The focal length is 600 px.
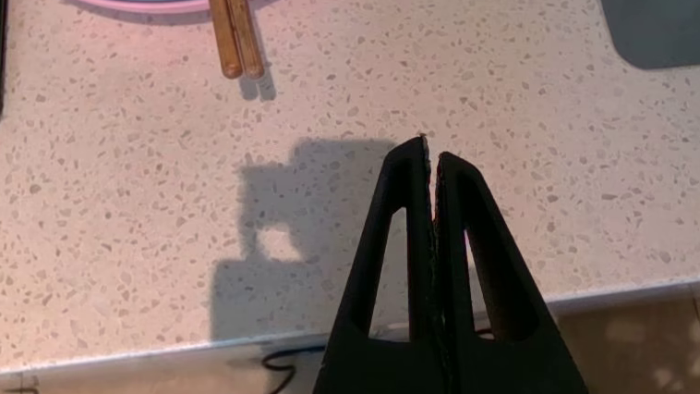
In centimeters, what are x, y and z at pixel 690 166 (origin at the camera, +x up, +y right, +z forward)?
(1.4, 15.6, 26.7)

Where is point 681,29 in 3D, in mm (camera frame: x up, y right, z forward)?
(83, 163, 287)

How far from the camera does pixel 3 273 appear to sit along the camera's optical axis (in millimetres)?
254

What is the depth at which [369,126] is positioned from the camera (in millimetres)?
274

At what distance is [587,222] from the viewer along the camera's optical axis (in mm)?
260

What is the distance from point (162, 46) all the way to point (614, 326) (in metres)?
0.955

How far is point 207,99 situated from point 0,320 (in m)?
0.126

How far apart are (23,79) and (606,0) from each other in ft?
0.930

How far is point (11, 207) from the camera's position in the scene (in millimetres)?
263

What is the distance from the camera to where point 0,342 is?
0.246 meters

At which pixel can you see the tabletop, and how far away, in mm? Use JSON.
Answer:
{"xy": [422, 31], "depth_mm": 289}

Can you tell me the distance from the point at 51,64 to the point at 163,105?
0.059 meters

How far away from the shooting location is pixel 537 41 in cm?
28.7

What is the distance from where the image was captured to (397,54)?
28.5cm

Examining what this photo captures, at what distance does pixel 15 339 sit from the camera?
0.246 meters
